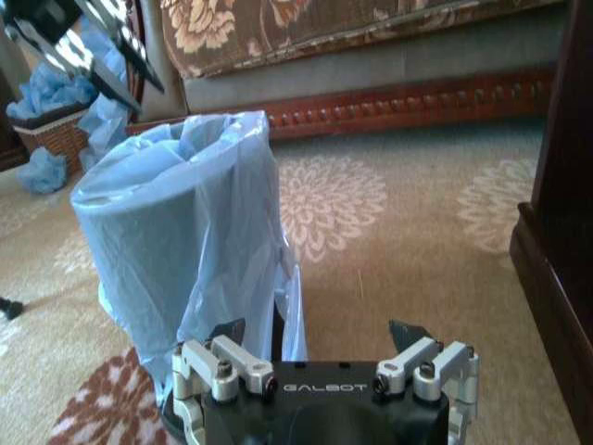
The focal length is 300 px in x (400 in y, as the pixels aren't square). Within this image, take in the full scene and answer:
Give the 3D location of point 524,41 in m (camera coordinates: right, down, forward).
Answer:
(0.511, -0.317, 0.677)

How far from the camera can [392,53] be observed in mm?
752

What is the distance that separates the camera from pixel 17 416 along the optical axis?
468 millimetres

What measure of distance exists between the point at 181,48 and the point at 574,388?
0.933m

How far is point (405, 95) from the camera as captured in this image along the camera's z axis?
777 millimetres

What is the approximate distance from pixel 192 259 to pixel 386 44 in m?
0.670

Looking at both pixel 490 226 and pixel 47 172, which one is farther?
pixel 47 172

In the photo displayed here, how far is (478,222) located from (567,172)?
0.172 metres

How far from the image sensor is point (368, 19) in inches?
26.14

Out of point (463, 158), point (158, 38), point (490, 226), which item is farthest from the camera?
point (158, 38)

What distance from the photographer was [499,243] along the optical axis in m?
0.545

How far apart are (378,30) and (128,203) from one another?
612 millimetres

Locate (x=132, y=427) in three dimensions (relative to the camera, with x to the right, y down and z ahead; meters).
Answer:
(-0.235, 0.210, 0.419)

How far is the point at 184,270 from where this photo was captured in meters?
0.284

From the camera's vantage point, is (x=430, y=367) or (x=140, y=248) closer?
(x=430, y=367)

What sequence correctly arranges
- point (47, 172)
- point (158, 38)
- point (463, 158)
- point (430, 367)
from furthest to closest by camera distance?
1. point (47, 172)
2. point (158, 38)
3. point (463, 158)
4. point (430, 367)

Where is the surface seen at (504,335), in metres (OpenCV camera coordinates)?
(0.286, 0.112, 0.417)

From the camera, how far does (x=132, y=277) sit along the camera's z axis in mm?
286

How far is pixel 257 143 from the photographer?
0.298 m

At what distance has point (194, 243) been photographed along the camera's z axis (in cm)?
27.5

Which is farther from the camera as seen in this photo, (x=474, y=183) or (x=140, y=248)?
(x=474, y=183)

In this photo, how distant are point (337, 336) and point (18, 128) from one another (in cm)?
163.1

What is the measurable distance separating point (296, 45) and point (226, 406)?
28.81 inches
